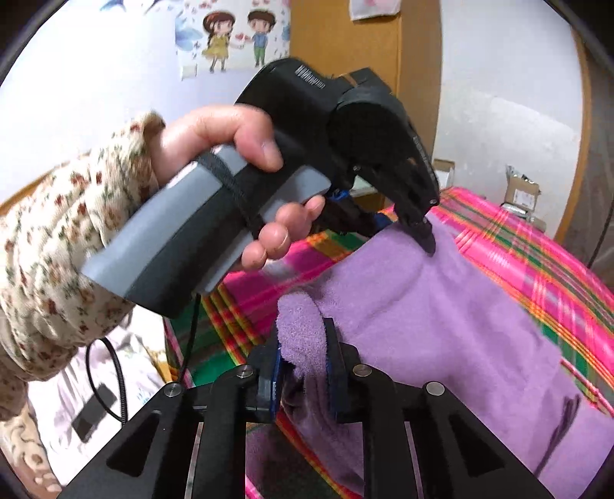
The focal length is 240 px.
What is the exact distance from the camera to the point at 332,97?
8.4 cm

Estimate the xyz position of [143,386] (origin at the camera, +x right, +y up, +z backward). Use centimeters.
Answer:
(-34.9, -26.4, -37.0)

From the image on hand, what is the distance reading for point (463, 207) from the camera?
441mm

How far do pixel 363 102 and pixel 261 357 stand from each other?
113mm

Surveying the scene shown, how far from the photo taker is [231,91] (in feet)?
3.574

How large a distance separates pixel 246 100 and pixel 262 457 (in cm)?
19.5

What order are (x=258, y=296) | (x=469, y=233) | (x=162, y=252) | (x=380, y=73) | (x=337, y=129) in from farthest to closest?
(x=380, y=73) → (x=469, y=233) → (x=258, y=296) → (x=337, y=129) → (x=162, y=252)

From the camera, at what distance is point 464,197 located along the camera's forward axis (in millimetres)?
497

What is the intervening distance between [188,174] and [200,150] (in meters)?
0.018

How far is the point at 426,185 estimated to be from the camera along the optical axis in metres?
0.130

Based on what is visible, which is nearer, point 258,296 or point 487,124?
point 258,296

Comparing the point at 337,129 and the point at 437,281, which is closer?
the point at 337,129

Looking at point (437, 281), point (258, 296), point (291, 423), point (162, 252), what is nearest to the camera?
point (162, 252)

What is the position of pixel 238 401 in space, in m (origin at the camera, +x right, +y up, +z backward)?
(-0.020, -0.042, -0.062)

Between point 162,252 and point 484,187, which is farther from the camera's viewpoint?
point 484,187

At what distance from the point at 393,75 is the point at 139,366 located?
1.372 m

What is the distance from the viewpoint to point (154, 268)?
62mm

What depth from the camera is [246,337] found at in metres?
0.185

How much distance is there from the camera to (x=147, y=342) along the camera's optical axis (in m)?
0.477

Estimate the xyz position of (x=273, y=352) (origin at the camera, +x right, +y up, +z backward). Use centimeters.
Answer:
(-1.3, -3.5, -8.8)

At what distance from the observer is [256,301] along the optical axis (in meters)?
0.219

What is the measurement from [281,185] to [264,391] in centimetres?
7.9
